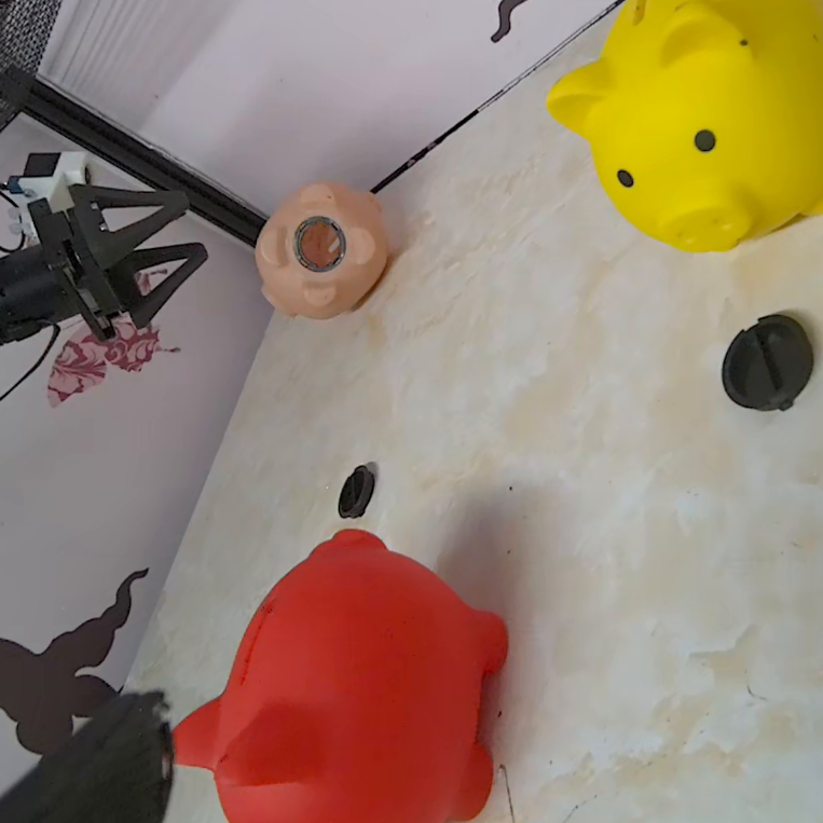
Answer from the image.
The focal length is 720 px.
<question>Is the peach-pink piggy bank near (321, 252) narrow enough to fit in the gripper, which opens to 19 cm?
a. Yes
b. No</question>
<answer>a.</answer>
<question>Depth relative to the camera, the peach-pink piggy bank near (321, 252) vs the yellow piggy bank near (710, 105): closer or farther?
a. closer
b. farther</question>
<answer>b.</answer>
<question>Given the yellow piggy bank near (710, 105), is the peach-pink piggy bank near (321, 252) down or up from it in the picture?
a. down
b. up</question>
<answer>a.</answer>
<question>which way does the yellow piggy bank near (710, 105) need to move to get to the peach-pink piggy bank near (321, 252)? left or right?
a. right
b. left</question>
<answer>b.</answer>
